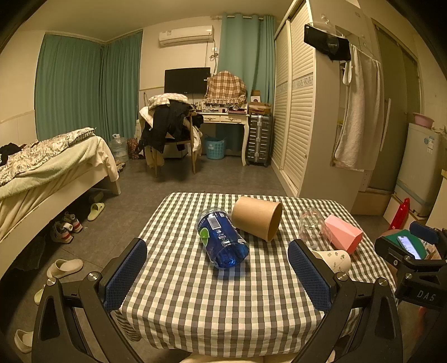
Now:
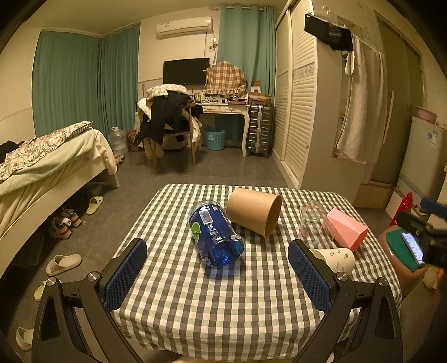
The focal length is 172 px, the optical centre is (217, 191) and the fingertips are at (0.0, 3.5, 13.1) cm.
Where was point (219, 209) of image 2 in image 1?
[225, 216]
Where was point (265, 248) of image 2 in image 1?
[267, 251]
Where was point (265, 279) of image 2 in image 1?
[268, 279]
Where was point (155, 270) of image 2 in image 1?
[165, 272]
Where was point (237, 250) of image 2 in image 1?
[242, 254]
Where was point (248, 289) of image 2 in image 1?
[253, 289]
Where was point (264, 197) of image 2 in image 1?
[266, 205]
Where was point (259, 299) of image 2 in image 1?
[264, 297]
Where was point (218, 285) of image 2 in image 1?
[225, 285]
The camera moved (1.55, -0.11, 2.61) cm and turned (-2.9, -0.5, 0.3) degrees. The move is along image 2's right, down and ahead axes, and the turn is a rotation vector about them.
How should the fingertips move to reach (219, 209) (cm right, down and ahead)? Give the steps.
Same point in image 1: (225, 216)
Lens distortion: small
Without the rotation = (225, 216) rotated by (2.9, 0.5, -0.3) degrees = (227, 207)
Parallax in x = 227 - 219 = 8 px, too small to triangulate
Estimated depth ≈ 30.0 cm
Right of the camera = (x - centre x) × depth / focal length = (219 - 217) × 30.0 / 172 = 0.3 cm
Down from the camera = (y - centre y) × depth / focal length = (209 - 191) × 30.0 / 172 = 3.1 cm
Offset = (right, down, depth) - fingertips = (0.3, 3.1, 30.0) - (0.0, 3.5, 13.1) = (0.3, -0.4, 16.9) cm
Is that point where the fingertips would close? no
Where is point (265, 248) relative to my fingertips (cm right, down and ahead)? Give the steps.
Same point in image 1: (267, 251)
Lens distortion: small
Without the rotation = (267, 251) rotated by (2.9, 0.5, -0.3) degrees = (268, 241)
Parallax in y = 241 - 248 = -7 px, too small to triangulate
Estimated depth ≈ 29.9 cm
Right of the camera ≈ 9.0 cm
Down from the camera ≈ 10.6 cm
Offset = (right, down, depth) - fingertips = (9.0, 10.6, 29.9) - (0.0, 3.5, 13.1) = (9.0, 7.1, 16.8) cm
Is that point where the fingertips would close? no
